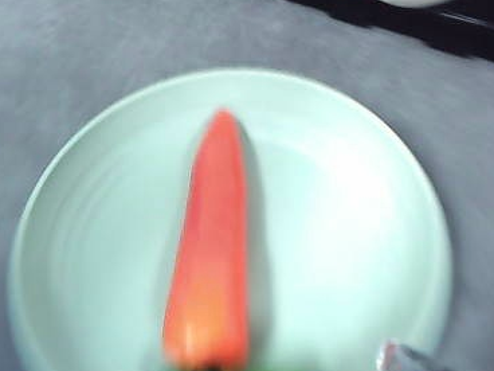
Question: From the camera's perspective, does the hand sit right or left of the carrot seen at (x=212, y=242)?
[1] right [2] left
Answer: [2]

Question: In the camera image, which side of the plate seen at (x=340, y=227) is the hand on: right or left?
[1] left [2] right
Answer: [1]

